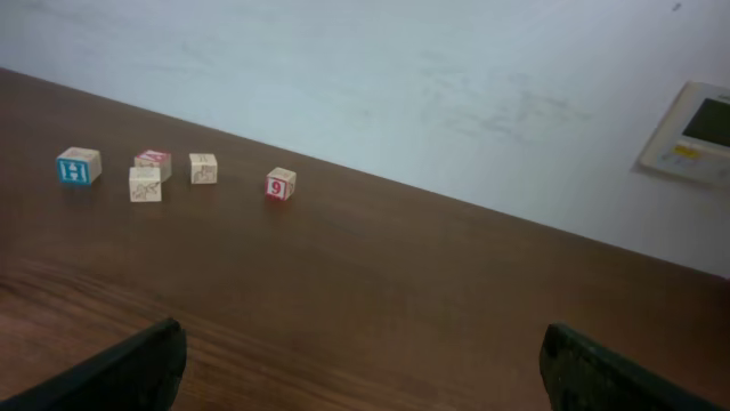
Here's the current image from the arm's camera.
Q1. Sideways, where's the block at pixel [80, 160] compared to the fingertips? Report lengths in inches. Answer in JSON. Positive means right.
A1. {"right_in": -12.4}

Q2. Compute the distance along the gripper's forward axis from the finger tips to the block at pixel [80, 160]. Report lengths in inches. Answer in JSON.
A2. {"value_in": 12.4}

